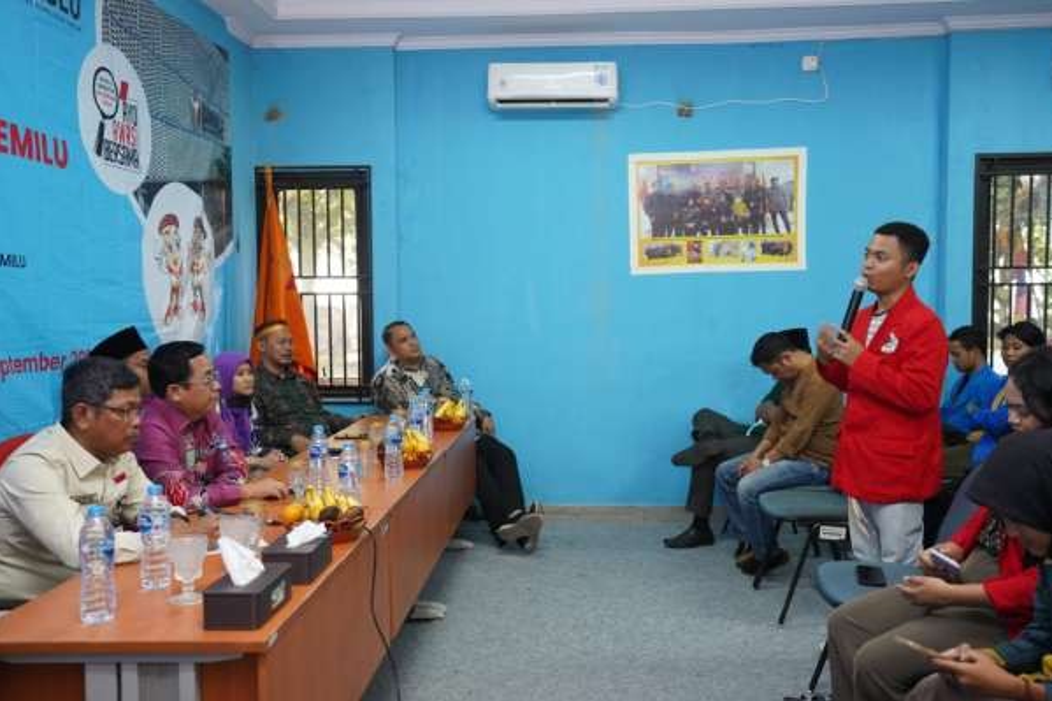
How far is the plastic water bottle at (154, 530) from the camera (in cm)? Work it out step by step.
Opposite edges: (154, 482), (154, 590)
Real size ≈ 23.8 cm
Apparent size = 590 - 482 = 108 px
Focal length ≈ 870 px
Distance from the camera = focal length · real size / apparent size = 870 · 23.8 / 108 = 191.7 cm
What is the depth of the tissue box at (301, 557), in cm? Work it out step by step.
Opposite edges: (262, 558), (332, 558)
Real size ≈ 15.2 cm
Apparent size = 332 - 262 = 70 px
Distance from the camera = focal length · real size / apparent size = 870 · 15.2 / 70 = 188.9 cm
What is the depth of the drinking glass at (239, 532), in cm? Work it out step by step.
Opposite edges: (219, 531), (261, 531)
Real size ≈ 9.8 cm
Apparent size = 261 - 219 = 42 px
Distance from the camera = focal length · real size / apparent size = 870 · 9.8 / 42 = 203.0 cm
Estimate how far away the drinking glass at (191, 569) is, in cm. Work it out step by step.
Opposite edges: (188, 534), (188, 605)
Real size ≈ 14.9 cm
Apparent size = 605 - 534 = 71 px
Distance from the camera = focal length · real size / apparent size = 870 · 14.9 / 71 = 182.6 cm
